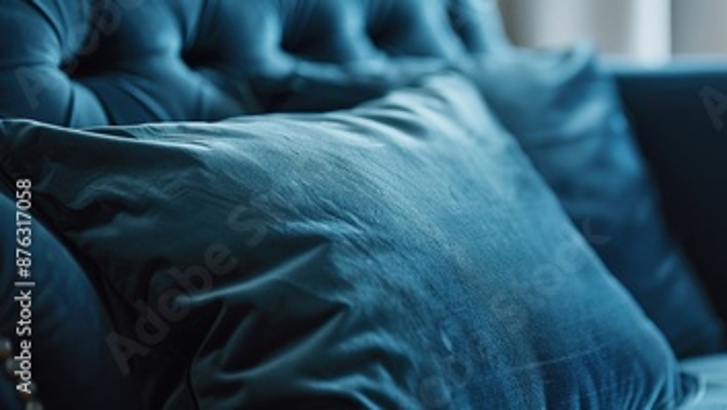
The blue cushion at column 571, row 165 — how long is it in meters? Just the number.
0.45

From this vantage point, how far off is the blue cushion at column 571, row 165 in meters? Just the number.
2.31

